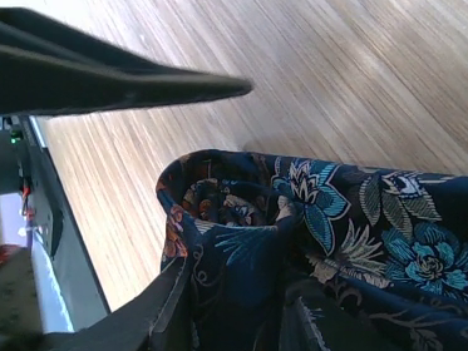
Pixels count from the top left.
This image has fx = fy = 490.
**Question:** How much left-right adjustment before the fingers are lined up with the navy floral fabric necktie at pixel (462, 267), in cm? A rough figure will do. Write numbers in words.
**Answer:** Five centimetres right.

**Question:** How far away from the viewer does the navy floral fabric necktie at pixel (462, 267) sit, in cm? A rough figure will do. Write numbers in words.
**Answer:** Ten centimetres.

